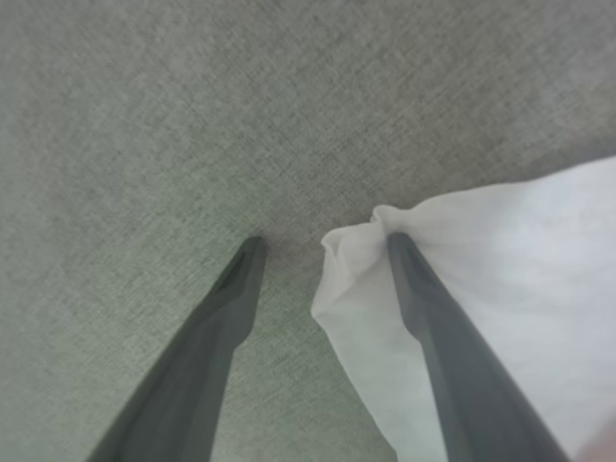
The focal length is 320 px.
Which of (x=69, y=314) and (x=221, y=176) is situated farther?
(x=69, y=314)

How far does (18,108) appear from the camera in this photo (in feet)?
0.304

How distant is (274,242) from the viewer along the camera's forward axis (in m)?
0.100

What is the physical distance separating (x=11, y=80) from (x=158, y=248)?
0.060 meters

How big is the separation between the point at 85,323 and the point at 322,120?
0.112 meters

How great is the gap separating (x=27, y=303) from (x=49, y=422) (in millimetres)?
65

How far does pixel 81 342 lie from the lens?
0.125 meters

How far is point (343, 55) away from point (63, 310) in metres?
0.128

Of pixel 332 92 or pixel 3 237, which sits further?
pixel 3 237

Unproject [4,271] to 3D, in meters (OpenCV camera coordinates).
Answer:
(-0.105, 0.014, 0.116)

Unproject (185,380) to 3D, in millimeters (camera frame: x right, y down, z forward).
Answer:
(-25, 31, 68)

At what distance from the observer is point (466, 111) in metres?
0.076

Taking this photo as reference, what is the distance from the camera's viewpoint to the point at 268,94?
83 millimetres

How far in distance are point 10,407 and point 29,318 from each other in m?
0.056

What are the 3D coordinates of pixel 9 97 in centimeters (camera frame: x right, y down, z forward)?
(-8.4, -3.8, 9.2)

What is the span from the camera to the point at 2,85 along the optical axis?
0.090 metres

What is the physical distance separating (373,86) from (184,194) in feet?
0.204

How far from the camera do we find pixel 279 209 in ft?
0.313

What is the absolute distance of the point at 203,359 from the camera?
73mm

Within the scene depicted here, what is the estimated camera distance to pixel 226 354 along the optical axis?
3.20 inches

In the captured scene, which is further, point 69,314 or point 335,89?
point 69,314
